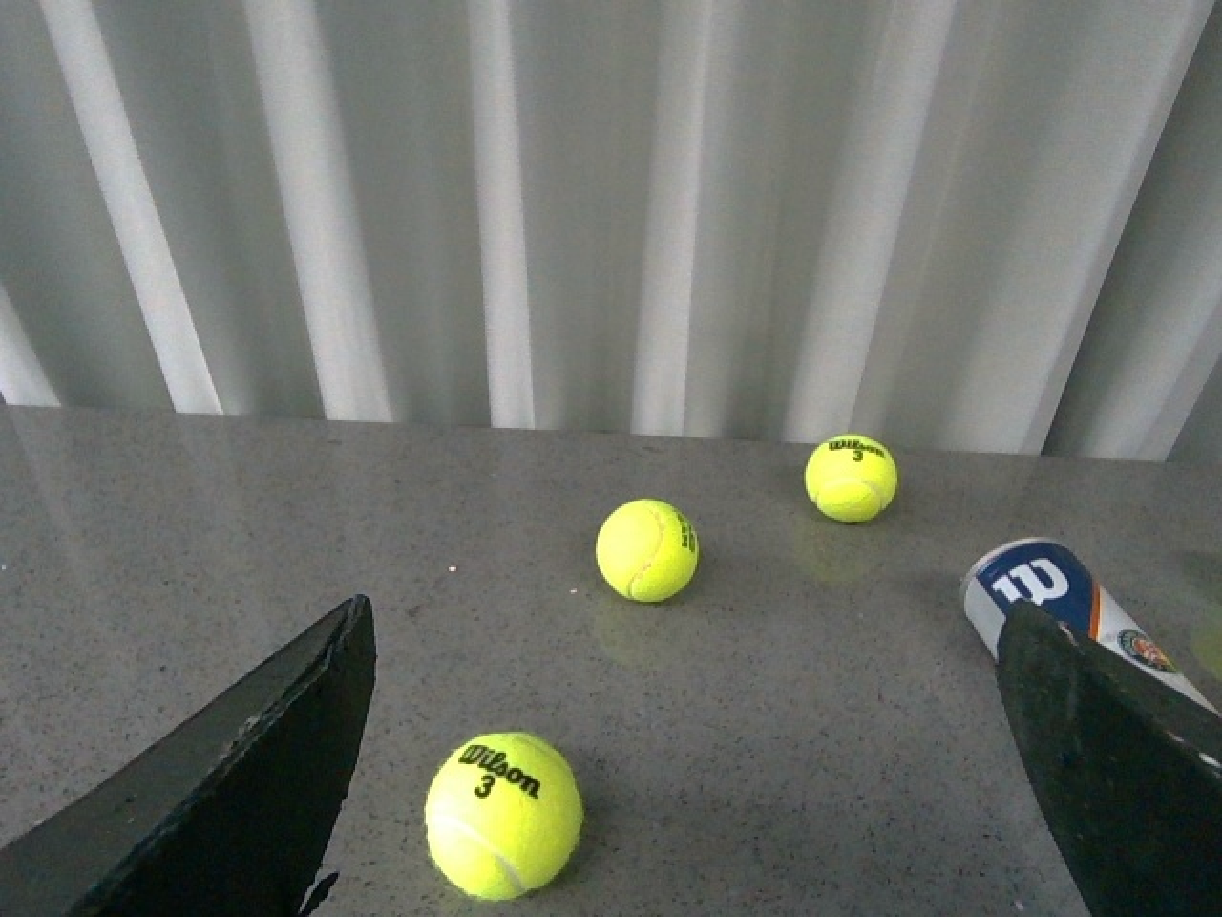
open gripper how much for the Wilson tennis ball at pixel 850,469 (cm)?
About 6.7 cm.

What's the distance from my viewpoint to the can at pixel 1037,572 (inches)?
About 16.6 in.

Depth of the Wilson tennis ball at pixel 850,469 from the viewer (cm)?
About 57.5 cm.

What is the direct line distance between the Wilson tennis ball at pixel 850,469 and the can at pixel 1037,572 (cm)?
About 17.3 cm.

